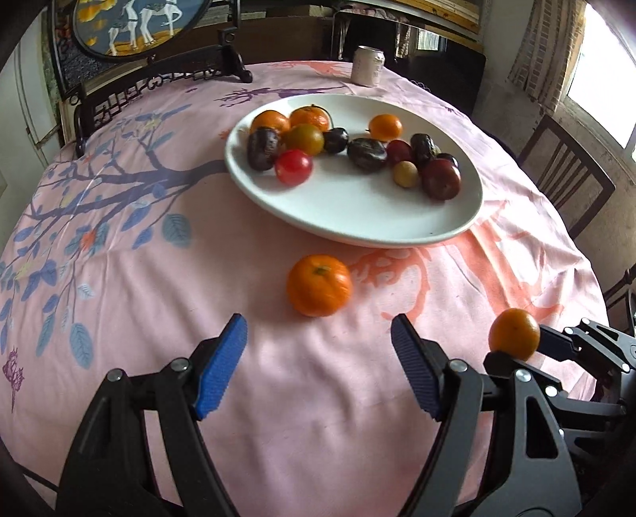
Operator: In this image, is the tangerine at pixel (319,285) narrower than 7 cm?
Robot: Yes
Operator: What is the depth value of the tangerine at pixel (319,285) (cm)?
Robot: 13.4
